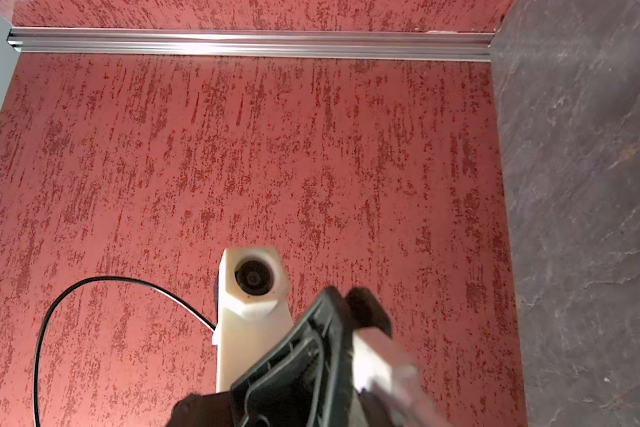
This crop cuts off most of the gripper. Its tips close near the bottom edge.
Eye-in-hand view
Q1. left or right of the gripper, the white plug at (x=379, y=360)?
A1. right

